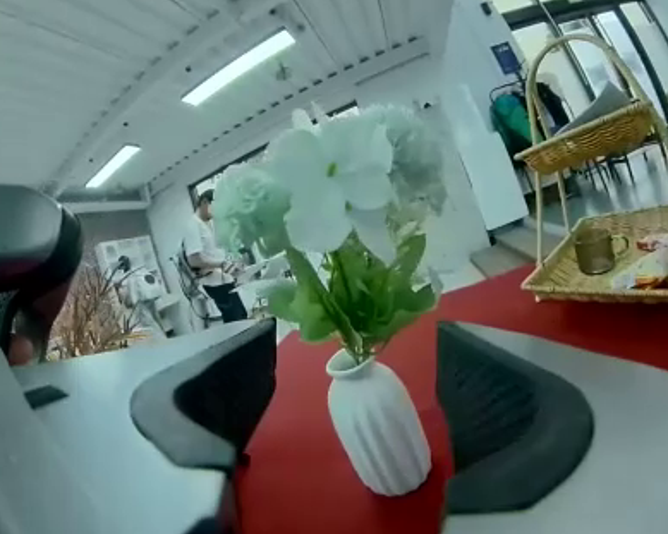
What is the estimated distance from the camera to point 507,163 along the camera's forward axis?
2.252 metres

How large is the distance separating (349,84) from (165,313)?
4801 millimetres

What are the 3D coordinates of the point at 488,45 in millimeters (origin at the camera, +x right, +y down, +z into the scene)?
(2002, -2728, 2183)

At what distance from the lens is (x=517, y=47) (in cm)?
205.9

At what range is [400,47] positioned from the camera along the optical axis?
248.2 cm

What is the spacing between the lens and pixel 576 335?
230mm

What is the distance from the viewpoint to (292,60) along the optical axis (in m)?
2.299

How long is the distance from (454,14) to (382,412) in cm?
422.6

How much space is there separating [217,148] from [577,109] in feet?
17.619

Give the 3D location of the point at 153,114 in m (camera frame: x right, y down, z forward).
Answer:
(-2.160, -1.633, 2.349)

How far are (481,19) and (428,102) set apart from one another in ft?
5.266

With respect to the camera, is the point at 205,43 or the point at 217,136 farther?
the point at 217,136

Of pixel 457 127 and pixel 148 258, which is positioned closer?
pixel 457 127

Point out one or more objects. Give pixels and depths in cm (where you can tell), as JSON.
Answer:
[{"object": "vase", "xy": [378, 426], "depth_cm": 16.9}, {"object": "flowers", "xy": [335, 186]}]

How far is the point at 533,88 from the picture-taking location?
0.791 feet

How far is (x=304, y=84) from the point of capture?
2879mm

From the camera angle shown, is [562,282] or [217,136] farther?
[217,136]

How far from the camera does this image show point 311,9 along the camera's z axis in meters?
1.583
